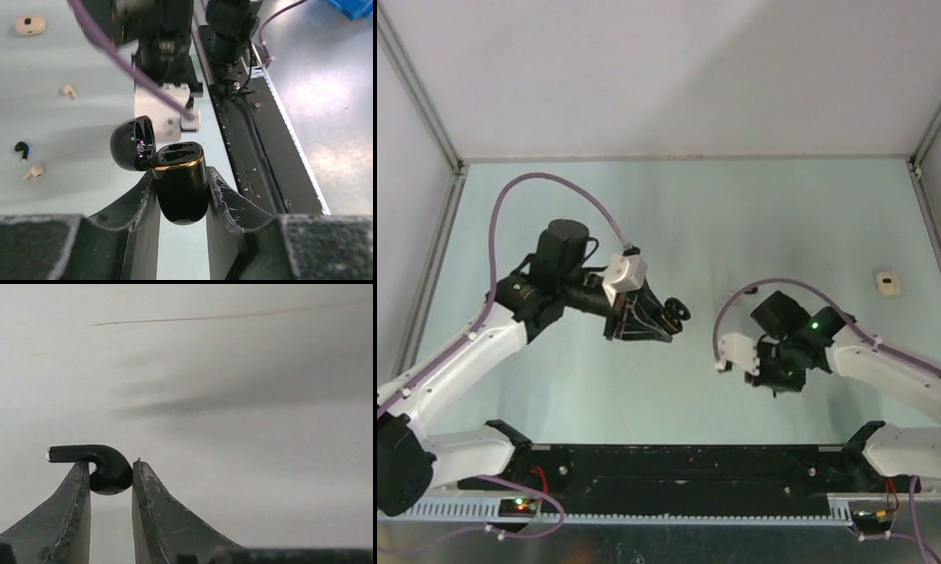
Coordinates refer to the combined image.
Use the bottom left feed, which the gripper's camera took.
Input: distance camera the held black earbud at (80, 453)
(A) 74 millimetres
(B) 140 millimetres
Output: B
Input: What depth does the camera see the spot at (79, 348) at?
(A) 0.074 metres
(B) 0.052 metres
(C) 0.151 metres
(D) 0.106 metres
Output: C
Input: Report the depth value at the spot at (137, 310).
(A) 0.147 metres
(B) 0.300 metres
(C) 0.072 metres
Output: A
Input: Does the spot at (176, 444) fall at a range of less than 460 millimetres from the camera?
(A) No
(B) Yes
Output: B
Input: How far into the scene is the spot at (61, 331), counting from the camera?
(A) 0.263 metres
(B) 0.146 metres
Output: B
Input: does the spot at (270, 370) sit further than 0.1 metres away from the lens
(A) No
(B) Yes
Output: B
